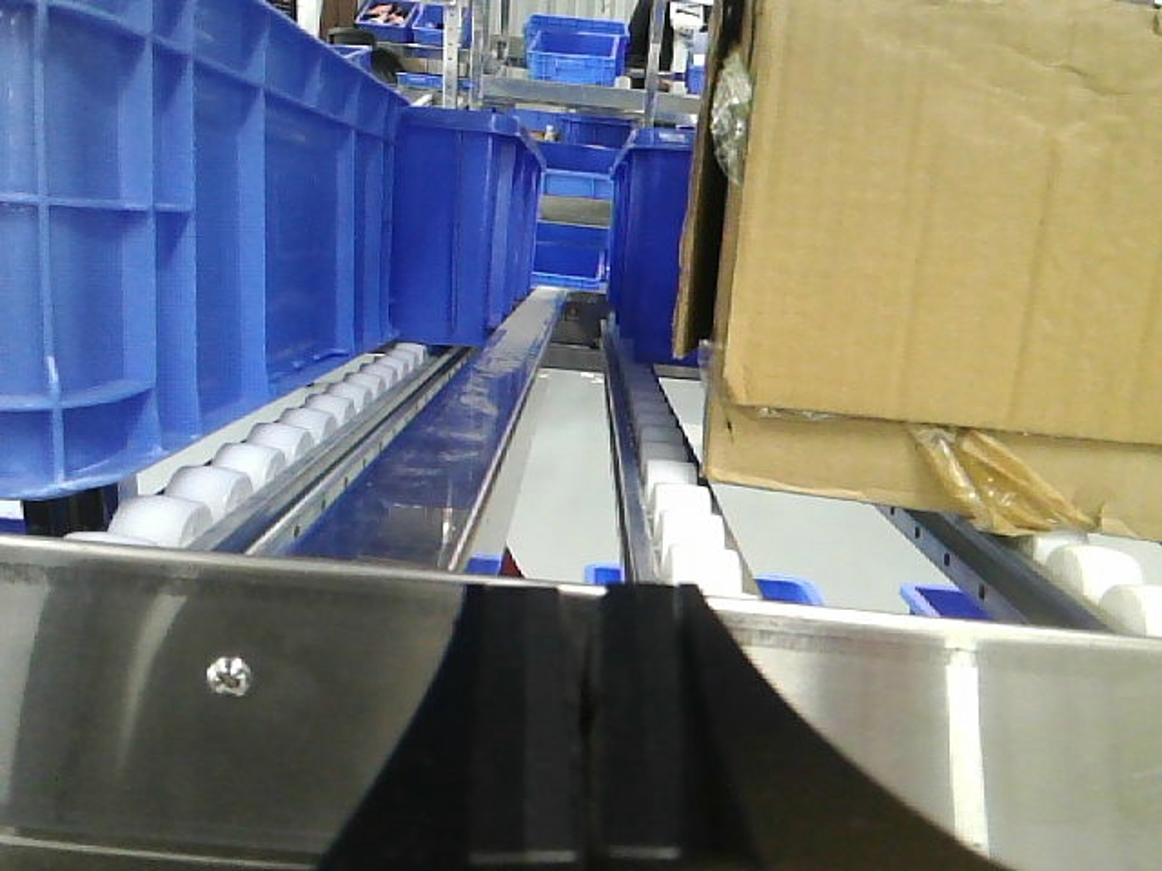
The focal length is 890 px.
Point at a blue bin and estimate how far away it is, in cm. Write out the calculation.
Location: (465, 164)
Endpoints: (459, 343), (471, 111)
Size in pixels = sqrt((471 - 459)**2 + (343 - 111)**2) = 232 px
Physical size ~ 16.8 cm
Depth = focal length * physical size / size in pixels = 890 * 16.8 / 232 = 64.4 cm
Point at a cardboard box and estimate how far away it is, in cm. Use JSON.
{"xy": [934, 253], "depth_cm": 33.0}
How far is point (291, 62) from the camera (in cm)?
38.6
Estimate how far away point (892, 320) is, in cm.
33.5
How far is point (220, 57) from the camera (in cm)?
31.8
